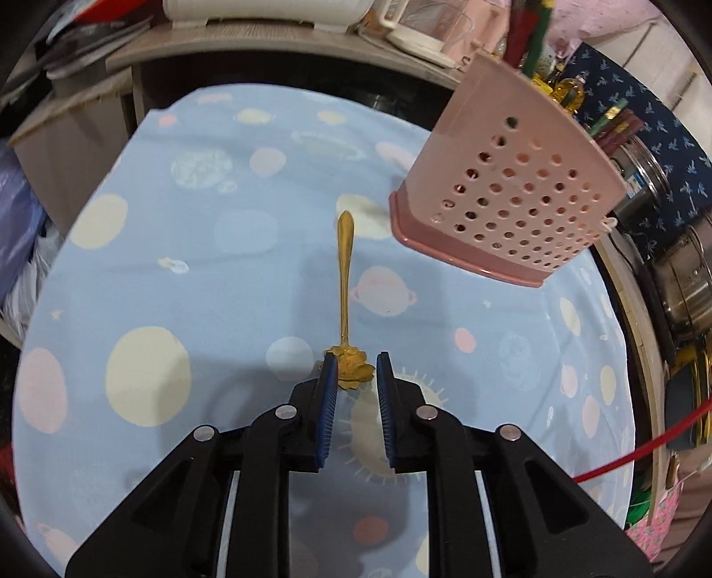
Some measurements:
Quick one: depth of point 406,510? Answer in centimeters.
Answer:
11.1 cm.
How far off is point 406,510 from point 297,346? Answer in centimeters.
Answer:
11.1 cm.
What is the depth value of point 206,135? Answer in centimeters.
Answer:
19.0 cm.
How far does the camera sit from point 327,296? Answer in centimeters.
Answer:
15.8 cm.
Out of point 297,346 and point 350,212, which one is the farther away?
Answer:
Point 350,212.
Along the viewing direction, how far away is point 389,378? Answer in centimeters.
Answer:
9.7 cm.
